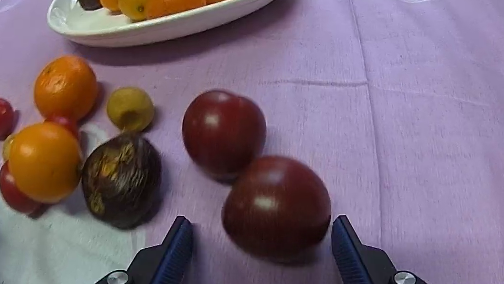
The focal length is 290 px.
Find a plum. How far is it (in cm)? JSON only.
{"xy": [276, 204], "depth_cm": 9.7}
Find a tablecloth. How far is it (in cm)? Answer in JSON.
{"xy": [428, 90], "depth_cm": 16.9}
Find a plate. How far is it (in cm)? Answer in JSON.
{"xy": [71, 18], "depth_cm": 22.4}
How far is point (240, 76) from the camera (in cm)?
18.2
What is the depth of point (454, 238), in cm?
11.3
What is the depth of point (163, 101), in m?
0.172
